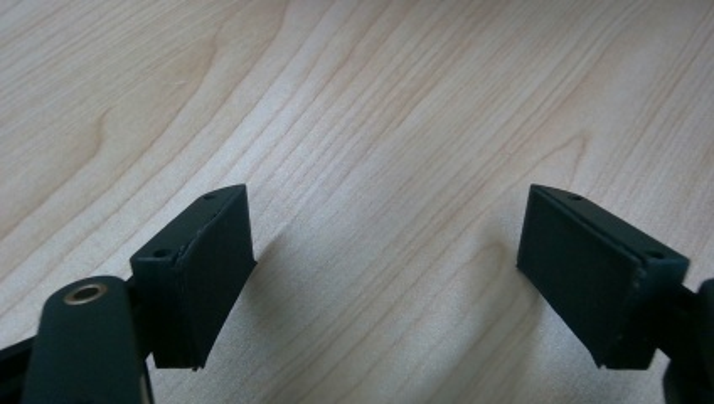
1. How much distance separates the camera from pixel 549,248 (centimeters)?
Roughly 7.9 cm.
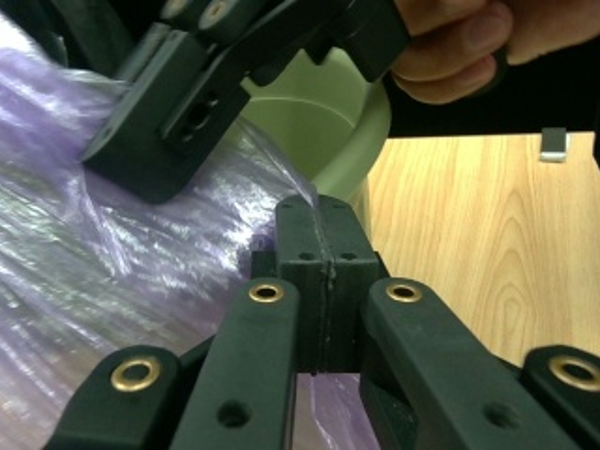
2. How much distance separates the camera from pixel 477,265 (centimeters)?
Roughly 33.3 cm.
